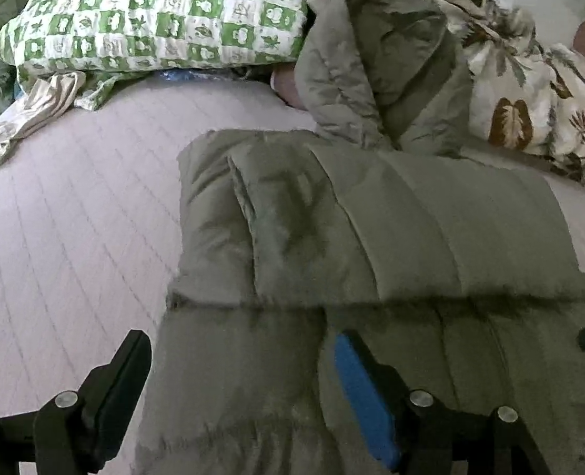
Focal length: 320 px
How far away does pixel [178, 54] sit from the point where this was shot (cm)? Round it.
40 cm

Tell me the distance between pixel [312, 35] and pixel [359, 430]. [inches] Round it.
16 in

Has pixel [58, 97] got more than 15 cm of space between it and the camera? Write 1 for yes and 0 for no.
1

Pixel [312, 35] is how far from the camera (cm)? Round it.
35 cm

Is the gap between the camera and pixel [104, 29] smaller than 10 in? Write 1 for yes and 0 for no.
0

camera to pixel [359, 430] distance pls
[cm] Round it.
16 cm

